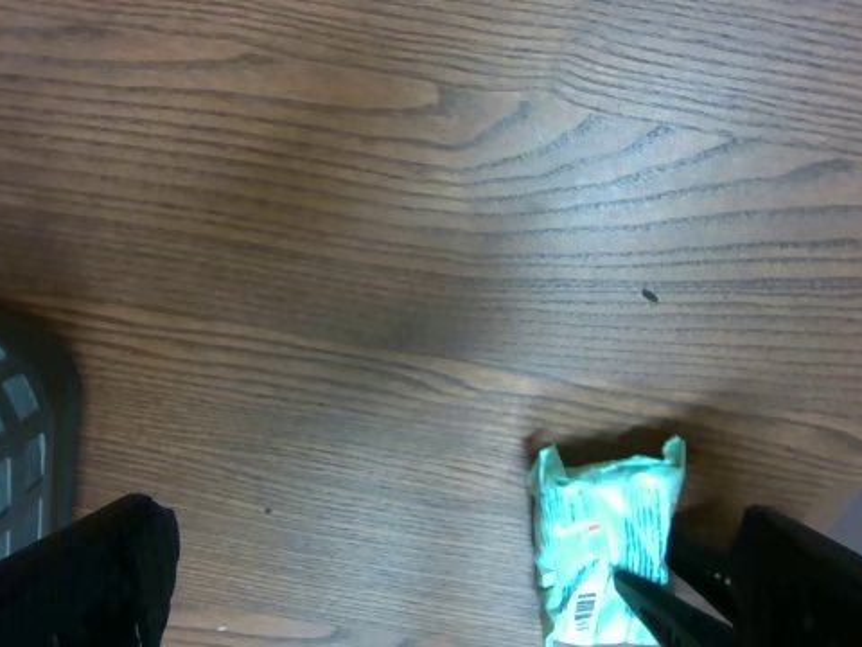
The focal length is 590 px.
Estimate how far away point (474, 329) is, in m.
0.277
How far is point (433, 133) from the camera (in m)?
0.256
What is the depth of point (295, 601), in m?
0.316
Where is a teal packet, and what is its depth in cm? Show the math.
Location: (607, 502)
Edge pixels: (535, 543), (666, 540)
Apparent size = √((666 - 535)² + (543 - 540)²) = 131 px
True size ≈ 6.1 cm
Distance = focal length · true size / apparent size = 590 · 6.1 / 131 = 27.5 cm
